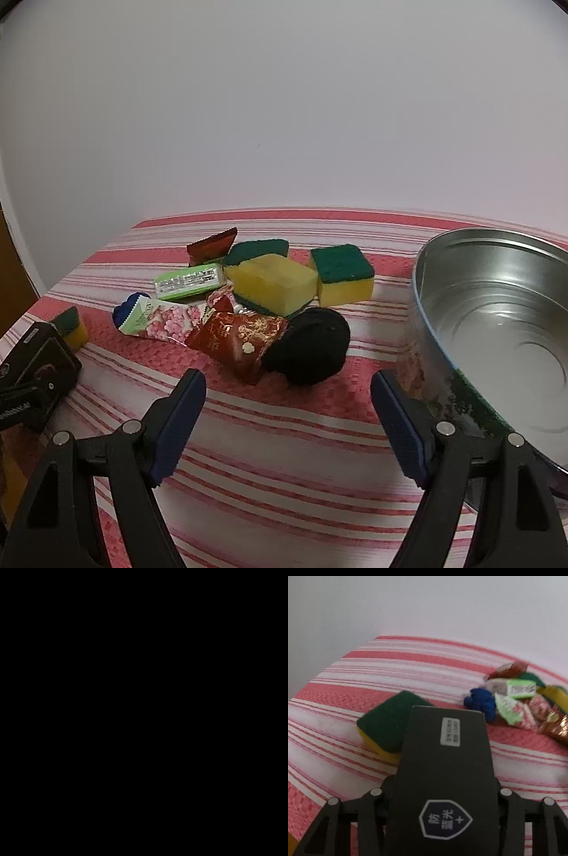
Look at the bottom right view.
Query: The green-topped sponge at 388,722 vs pixel 448,769: is the first one farther from the camera?
Result: Yep.
Query: Estimate the camera's range to pixel 338,768.
Result: 4.6 inches.
Query: Range to pixel 542,668?
Result: 15.4 inches.
Query: What's the camera's distance to the matte black case at 443,779?
Result: 2.9 inches.
Query: How far is the green-topped sponge at 388,722 located from pixel 463,755?
Result: 2.6 inches.
Query: please estimate depth for pixel 463,755
Result: 3.3 inches.
Query: Find the depth of pixel 322,751.
Result: 5.1 inches.
Query: Estimate depth: pixel 511,753.
Result: 5.5 inches.
